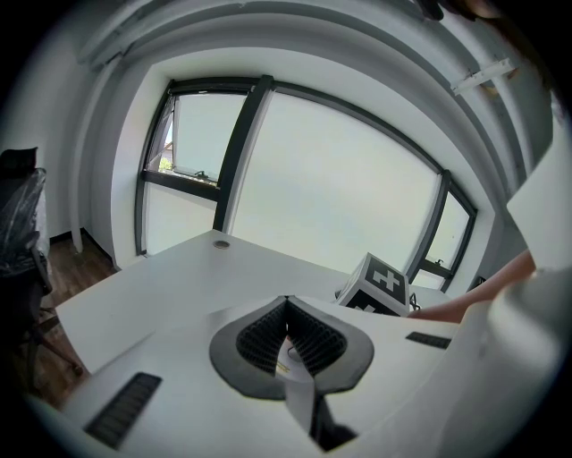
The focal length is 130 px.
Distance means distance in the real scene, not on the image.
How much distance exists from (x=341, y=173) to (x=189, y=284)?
3.108ft

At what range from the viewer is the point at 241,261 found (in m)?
0.416

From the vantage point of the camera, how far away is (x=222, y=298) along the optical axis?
0.255 m

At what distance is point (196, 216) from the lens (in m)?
0.896

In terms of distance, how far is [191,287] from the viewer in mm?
246

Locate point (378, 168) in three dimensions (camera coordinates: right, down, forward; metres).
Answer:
(0.652, -0.427, 0.799)

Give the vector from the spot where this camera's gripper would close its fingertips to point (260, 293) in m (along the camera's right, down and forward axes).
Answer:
(-0.071, 0.105, 0.198)

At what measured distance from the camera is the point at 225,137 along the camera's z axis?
33.91 inches

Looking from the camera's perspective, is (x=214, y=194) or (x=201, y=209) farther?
(x=201, y=209)

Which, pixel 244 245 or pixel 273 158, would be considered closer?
pixel 244 245

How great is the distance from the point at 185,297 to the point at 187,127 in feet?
4.480

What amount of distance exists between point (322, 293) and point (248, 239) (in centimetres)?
69.0

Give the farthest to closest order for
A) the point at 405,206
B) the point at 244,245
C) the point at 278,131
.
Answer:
the point at 405,206
the point at 278,131
the point at 244,245

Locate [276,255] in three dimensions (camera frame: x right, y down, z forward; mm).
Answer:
(-39, 107, 539)

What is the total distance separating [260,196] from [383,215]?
0.899m

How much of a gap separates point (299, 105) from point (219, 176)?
72.6 centimetres

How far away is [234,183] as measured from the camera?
0.797 meters

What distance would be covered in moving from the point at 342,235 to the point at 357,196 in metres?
0.293

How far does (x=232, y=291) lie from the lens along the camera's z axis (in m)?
0.286

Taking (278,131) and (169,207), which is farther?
(169,207)

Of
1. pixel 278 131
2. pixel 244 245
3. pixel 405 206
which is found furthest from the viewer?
pixel 405 206

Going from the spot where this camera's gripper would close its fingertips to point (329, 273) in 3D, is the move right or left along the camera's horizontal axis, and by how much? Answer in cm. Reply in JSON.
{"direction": "right", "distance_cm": 17.0}

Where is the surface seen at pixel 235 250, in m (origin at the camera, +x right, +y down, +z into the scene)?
(-0.184, 0.077, 0.470)

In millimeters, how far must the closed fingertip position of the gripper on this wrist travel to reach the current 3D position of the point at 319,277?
397

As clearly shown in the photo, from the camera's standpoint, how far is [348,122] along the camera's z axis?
73.8cm

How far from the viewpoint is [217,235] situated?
0.526m

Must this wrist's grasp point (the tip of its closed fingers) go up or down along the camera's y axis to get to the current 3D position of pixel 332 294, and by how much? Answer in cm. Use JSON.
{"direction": "down", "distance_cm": 15.5}
